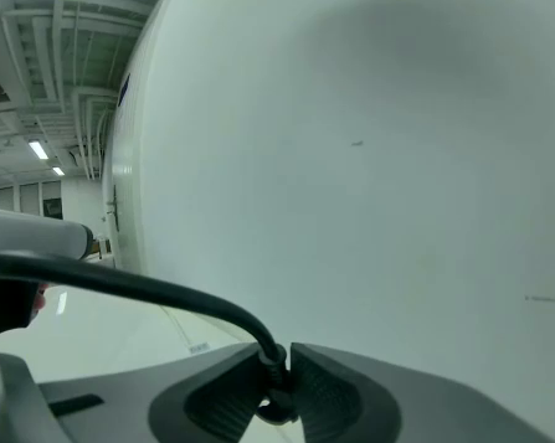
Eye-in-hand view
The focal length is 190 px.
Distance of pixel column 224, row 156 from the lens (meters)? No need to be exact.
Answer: about 0.23 meters
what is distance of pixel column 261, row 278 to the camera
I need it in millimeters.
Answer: about 200 millimeters
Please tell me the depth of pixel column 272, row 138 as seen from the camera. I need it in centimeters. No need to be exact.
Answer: about 18 centimeters
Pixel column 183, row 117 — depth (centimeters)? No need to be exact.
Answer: about 30 centimeters
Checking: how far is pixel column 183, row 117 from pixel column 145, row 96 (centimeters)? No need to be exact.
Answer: about 39 centimeters
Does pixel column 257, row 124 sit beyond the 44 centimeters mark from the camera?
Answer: no
